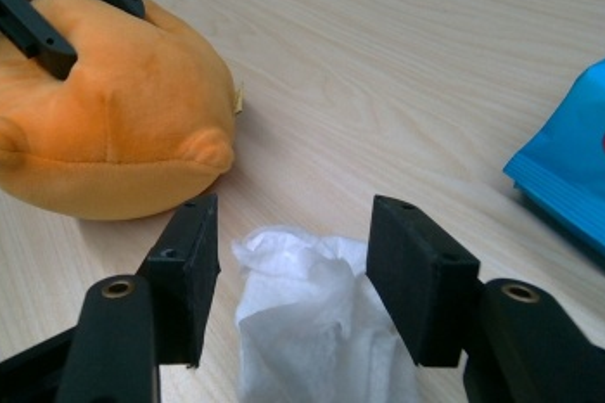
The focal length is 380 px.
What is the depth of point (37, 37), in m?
0.157
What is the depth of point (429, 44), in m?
0.269
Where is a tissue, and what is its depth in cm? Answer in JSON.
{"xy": [306, 281], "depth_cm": 14.5}
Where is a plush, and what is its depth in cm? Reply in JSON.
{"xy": [108, 118], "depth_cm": 15.7}
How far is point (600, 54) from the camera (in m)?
0.232
